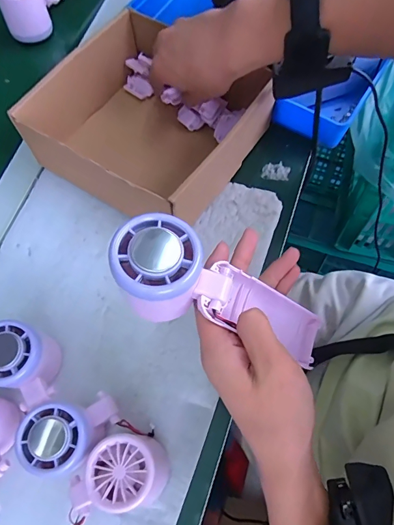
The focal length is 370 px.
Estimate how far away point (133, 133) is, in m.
0.37
